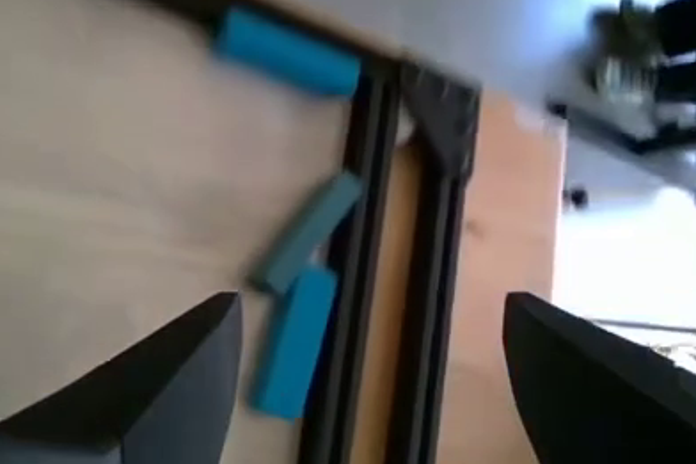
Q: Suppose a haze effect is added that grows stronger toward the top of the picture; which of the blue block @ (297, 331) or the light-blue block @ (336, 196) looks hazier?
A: the light-blue block
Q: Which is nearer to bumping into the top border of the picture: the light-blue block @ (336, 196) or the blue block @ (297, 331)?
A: the light-blue block
